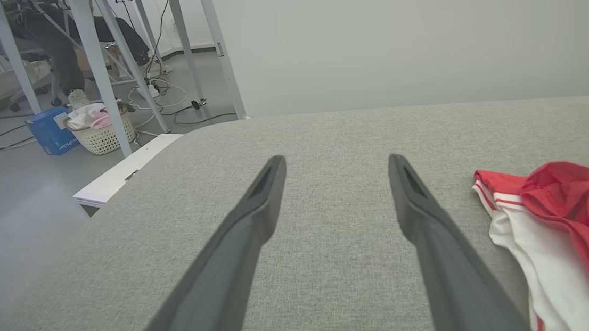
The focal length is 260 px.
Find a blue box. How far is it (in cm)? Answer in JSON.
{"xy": [51, 130], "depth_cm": 124.4}
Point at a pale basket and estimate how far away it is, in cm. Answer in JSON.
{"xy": [100, 134], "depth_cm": 116.6}
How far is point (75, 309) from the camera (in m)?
0.21
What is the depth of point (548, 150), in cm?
29.9
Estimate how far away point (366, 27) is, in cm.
59.8
